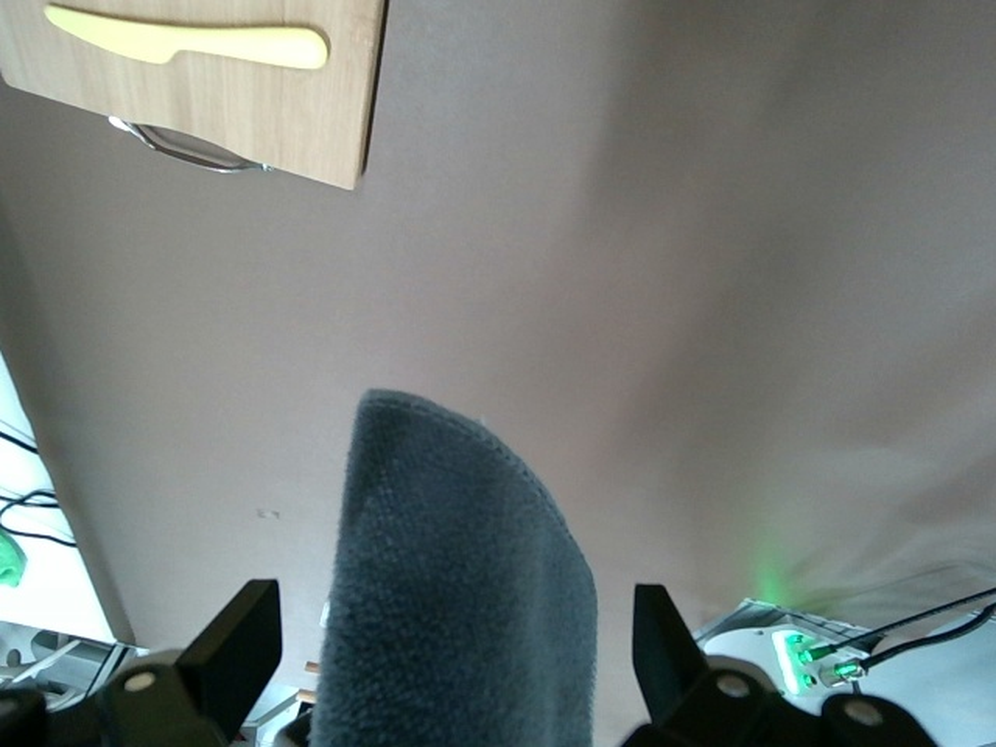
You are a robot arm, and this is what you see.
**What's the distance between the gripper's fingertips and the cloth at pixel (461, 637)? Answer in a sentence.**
Right now, the cloth at pixel (461, 637) is 3.1 centimetres from the gripper tips.

